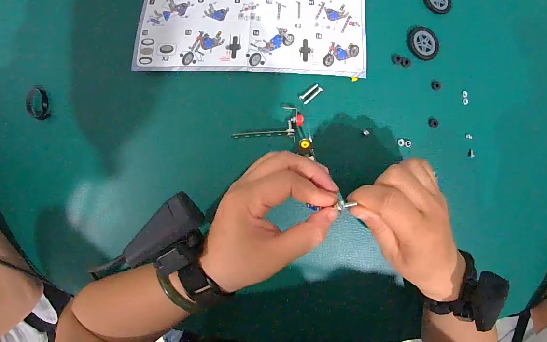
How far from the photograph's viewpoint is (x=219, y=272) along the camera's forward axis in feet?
0.686

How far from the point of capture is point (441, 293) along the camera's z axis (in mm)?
219

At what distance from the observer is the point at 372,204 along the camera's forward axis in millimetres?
198

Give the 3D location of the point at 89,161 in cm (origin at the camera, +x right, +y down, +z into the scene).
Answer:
(-19.4, -0.4, 27.2)

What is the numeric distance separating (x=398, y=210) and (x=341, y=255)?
123 millimetres

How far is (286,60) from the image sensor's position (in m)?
0.263

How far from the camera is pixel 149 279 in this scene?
0.750 ft

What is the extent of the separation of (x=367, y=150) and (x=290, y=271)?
0.478 feet

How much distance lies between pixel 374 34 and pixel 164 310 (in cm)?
32.1

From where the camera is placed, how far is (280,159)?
0.220 metres

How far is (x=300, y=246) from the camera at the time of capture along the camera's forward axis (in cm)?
20.4

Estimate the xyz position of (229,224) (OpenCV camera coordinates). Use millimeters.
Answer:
(-30, 37, 201)

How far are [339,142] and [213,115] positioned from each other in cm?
12.2

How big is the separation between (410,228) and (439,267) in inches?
2.20

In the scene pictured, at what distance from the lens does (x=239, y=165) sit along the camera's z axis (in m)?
0.278

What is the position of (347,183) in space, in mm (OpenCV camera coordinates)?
(72, 13, 287)

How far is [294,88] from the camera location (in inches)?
10.59
